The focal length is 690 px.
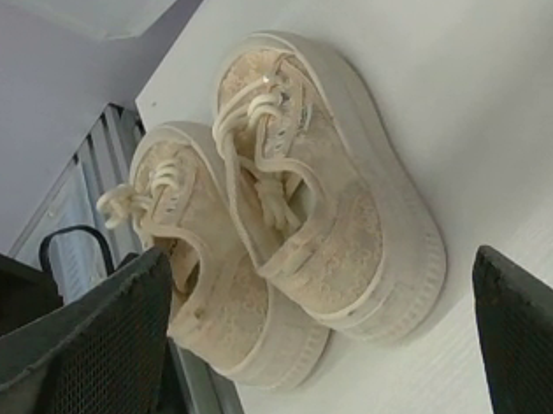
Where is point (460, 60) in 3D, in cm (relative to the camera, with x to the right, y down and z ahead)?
(10.8, -8.6, 39.0)

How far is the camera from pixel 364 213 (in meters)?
0.34

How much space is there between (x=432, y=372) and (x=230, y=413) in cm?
16.9

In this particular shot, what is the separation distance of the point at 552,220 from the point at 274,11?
31.7cm

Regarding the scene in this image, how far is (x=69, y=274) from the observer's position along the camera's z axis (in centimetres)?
69.7

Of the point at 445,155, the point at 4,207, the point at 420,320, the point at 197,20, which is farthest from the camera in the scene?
the point at 4,207

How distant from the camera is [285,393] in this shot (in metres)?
0.43

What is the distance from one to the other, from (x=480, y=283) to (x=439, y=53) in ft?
0.96

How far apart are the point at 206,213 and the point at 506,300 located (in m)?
0.33

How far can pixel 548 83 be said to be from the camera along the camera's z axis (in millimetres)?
341

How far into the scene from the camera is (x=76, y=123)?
75.6 cm

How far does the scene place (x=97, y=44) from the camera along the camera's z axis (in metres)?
0.70

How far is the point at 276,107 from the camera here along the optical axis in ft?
1.35

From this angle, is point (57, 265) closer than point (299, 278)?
No

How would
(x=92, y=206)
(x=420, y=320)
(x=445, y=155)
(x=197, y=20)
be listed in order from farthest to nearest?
(x=92, y=206) > (x=197, y=20) > (x=445, y=155) > (x=420, y=320)

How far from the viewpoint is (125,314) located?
11.8 centimetres

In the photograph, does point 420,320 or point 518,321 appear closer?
point 518,321

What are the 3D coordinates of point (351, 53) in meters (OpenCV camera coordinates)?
(0.052, -0.106, 0.466)

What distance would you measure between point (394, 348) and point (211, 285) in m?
0.10

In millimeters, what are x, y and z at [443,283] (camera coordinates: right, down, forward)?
(87, 40, 355)

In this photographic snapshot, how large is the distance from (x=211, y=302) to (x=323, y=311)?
64 millimetres

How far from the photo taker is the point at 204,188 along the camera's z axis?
45.7cm

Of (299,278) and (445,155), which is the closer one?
(299,278)
